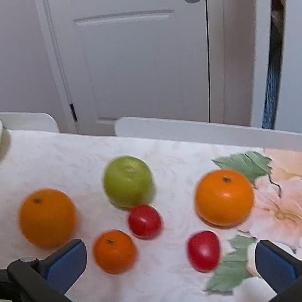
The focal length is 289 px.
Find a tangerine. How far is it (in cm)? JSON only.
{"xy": [113, 251], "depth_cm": 23.3}
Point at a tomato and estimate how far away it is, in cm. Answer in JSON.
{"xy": [203, 250], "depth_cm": 23.3}
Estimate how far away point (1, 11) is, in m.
0.943
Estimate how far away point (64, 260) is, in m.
0.105
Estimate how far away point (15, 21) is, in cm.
104.2
